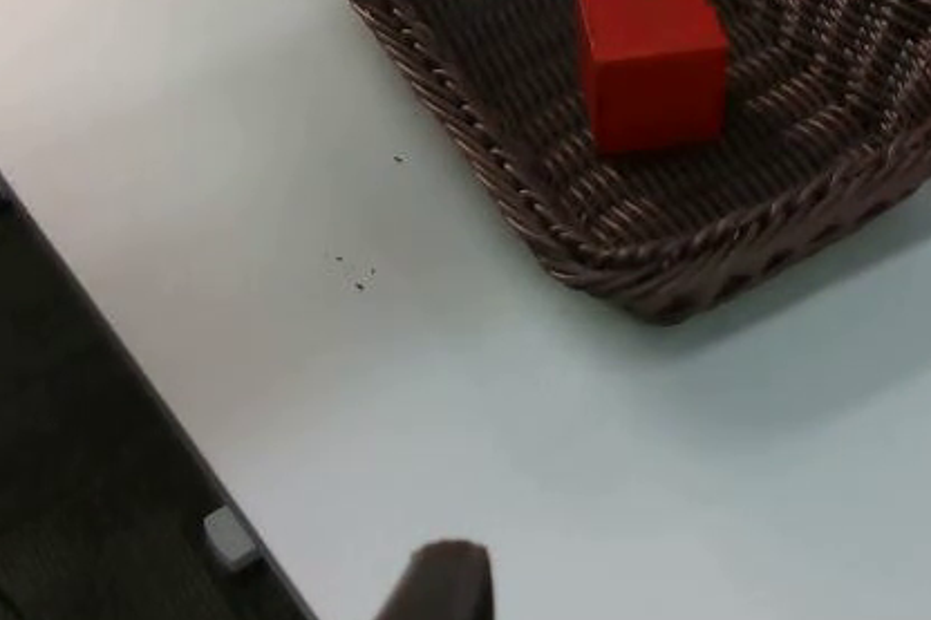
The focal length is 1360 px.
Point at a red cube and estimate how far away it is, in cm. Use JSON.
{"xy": [652, 36], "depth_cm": 50.4}
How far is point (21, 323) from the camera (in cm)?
147.4
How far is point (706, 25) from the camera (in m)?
0.507
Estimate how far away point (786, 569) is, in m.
0.425
